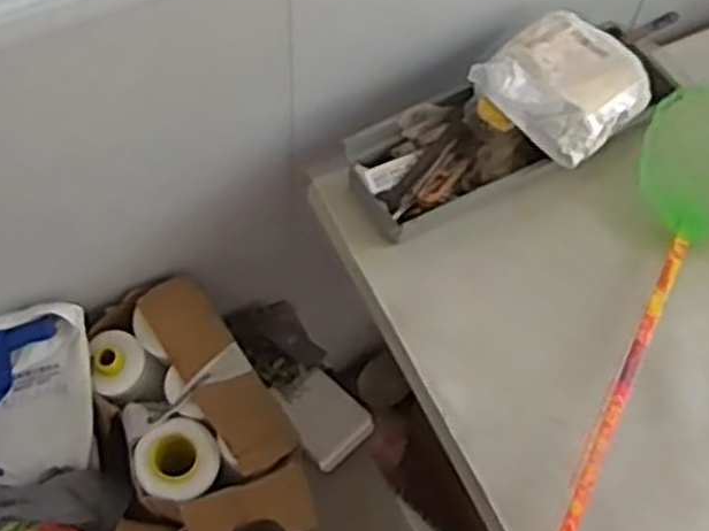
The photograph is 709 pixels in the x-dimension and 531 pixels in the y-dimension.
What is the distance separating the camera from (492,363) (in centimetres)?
82.9

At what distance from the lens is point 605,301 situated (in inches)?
33.89

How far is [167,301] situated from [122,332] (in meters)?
0.062

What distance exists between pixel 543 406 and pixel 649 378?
90 mm

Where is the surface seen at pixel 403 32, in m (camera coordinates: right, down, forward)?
(0.044, -0.220, 0.892)

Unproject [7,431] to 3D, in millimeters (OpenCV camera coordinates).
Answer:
(-388, 186, 980)

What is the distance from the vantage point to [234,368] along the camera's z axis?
99.3 centimetres

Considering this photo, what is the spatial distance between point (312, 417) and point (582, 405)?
38.9 centimetres

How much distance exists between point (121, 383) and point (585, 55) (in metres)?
0.582

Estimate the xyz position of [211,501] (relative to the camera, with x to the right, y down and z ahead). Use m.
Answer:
(-0.151, 0.249, 0.940)

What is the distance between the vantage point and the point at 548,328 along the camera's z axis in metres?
0.853

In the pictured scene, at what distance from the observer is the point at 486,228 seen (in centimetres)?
87.8

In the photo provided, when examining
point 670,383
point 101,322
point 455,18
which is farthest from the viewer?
point 101,322

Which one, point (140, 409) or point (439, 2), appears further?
point (140, 409)

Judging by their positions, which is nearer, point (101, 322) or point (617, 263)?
point (617, 263)

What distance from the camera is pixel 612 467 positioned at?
0.760 meters

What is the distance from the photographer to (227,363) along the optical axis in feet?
3.257

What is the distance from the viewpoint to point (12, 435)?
38.64 inches

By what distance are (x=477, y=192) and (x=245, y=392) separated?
0.324m

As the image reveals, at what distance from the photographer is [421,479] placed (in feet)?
4.839

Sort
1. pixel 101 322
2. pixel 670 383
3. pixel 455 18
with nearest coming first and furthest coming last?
pixel 670 383, pixel 455 18, pixel 101 322

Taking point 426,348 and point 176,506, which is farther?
point 176,506

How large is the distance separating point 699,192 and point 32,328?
2.189 ft
